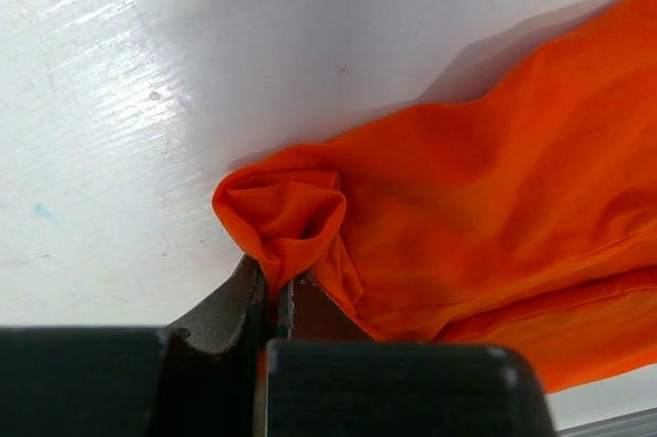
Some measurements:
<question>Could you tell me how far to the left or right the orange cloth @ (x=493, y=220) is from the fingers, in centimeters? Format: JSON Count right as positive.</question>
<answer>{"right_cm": 7.4}</answer>
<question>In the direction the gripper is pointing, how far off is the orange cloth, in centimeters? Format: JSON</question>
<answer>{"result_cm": 1.2}</answer>
